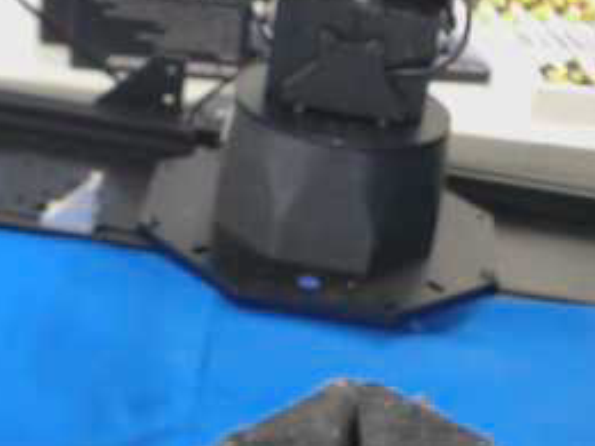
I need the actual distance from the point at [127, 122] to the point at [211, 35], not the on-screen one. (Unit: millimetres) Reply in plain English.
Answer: The actual distance between the point at [127, 122] and the point at [211, 35] is close to 150 millimetres.
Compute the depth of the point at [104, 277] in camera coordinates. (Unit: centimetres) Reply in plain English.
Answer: Seen from the camera, the point at [104, 277] lies at a depth of 77.2 centimetres.
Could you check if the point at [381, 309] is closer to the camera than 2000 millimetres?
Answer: Yes
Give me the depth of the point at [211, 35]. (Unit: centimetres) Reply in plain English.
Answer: The camera is separated from the point at [211, 35] by 108.6 centimetres.
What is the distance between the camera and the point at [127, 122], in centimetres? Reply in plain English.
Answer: Relative to the camera, the point at [127, 122] sits at a depth of 96.2 centimetres.
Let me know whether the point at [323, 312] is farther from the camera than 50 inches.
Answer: No
